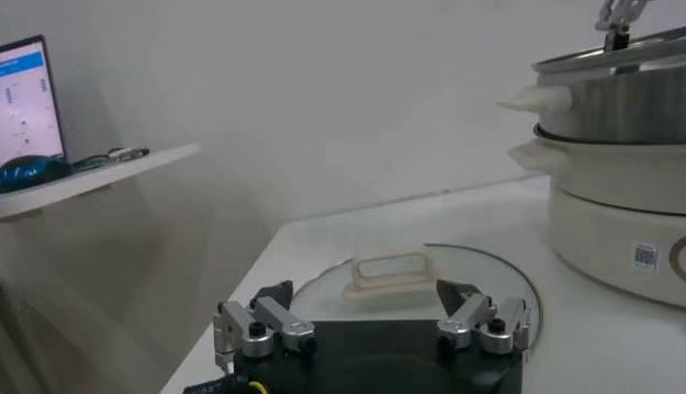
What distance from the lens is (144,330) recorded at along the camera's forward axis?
0.941 m

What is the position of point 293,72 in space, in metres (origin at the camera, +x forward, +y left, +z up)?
(0.707, 0.096, 0.241)

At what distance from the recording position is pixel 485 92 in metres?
0.668

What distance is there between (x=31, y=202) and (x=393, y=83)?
1.864 feet

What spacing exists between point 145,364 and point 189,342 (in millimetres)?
166

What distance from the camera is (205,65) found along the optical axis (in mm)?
727

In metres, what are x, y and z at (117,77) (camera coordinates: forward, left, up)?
(0.760, 0.473, 0.251)

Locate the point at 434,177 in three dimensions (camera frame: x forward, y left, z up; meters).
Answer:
(0.726, -0.184, 0.040)

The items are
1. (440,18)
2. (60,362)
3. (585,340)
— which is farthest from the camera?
(60,362)

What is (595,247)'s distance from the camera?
0.338m

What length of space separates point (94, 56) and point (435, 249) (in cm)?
78.5

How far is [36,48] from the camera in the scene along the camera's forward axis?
0.677m

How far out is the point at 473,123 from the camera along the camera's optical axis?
0.687m

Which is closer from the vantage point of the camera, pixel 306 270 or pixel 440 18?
pixel 306 270

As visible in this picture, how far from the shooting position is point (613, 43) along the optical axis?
37.6 cm

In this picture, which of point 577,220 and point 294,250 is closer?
point 577,220

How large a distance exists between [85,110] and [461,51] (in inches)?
31.37

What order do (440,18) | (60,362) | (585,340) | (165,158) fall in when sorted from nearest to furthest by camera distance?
(585,340)
(165,158)
(440,18)
(60,362)

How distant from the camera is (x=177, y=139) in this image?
0.781 m

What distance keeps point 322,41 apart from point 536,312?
576 mm

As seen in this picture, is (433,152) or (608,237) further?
(433,152)

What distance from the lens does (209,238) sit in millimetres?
836

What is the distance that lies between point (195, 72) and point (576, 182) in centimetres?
69.5
